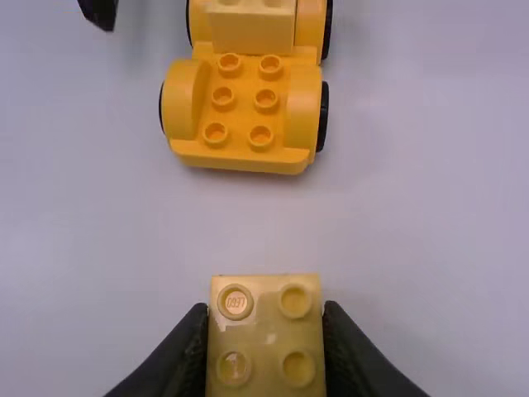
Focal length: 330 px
how far is the yellow block at 240,112 in front of gripper along the direction its pointing
a) 53 millimetres
b) 34 millimetres
a
How far left or right of the fingertips is the yellow block at 240,112?
left: 10 millimetres
